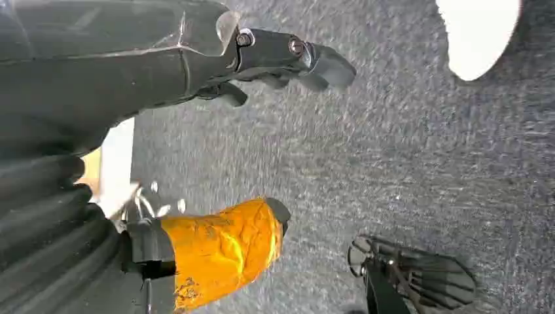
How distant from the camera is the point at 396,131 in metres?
0.524

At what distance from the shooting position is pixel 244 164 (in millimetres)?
758

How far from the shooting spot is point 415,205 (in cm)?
50.5

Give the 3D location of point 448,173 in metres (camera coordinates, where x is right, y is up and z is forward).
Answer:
(0.282, -0.025, 0.473)

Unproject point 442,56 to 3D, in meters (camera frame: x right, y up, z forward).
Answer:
(0.274, 0.175, 0.477)

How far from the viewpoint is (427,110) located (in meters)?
0.492

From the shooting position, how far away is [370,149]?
0.555 metres

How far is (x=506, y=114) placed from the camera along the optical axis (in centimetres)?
42.5

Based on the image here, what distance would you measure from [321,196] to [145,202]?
2.443ft

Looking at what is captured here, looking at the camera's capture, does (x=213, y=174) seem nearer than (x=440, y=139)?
No

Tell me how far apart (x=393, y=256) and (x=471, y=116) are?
0.274m

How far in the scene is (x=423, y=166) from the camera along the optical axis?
49.6cm

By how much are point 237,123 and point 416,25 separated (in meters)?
0.480

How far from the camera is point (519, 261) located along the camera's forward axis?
41.8 cm

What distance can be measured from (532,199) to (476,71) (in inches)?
8.12

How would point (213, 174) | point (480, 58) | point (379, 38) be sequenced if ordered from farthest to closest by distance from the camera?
1. point (213, 174)
2. point (379, 38)
3. point (480, 58)

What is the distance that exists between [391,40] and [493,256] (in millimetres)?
410

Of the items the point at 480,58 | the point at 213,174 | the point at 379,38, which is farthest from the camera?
the point at 213,174

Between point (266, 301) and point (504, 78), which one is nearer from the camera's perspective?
point (504, 78)

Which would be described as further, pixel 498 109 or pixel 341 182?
pixel 341 182

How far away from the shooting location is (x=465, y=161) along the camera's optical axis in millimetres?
458

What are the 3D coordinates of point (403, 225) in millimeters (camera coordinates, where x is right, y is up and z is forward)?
(224, -124, 517)

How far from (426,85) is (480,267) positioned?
31.5 centimetres
